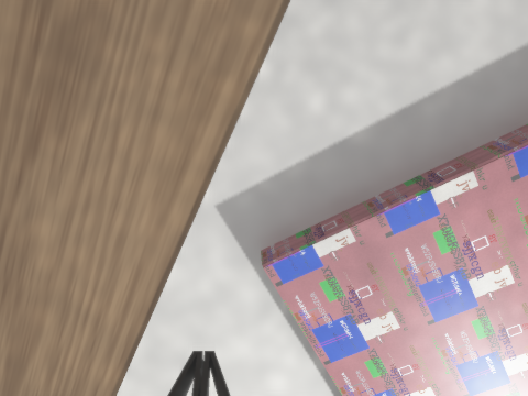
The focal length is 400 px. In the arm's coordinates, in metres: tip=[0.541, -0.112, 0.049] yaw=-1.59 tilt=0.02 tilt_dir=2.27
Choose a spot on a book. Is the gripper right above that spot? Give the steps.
Book: at (447, 275)
Where the gripper would land: (214, 261)
Gap right in the picture ≈ 0.107 m
Gap up in the picture ≈ 0.003 m
Picture right, in the arm's axes = (cos(yaw), sin(yaw)) = (cos(-1.59), sin(-1.59)) = (-0.019, -1.000)
Picture up, in the arm's axes = (-sin(yaw), cos(yaw)) = (1.000, -0.019)
Move = gap right * picture right + gap up * picture up = 0.107 * (-0.019, -1.000) + 0.003 * (1.000, -0.019) = (0.001, -0.107) m
Goal = tip + move = (0.541, -0.112) + (0.001, -0.107) = (0.542, -0.219) m
Distance to move = sqrt(0.001^2 + (-0.107)^2) = 0.107 m
Lined up (within 0.02 m)? 0.107 >= 0.02, so no
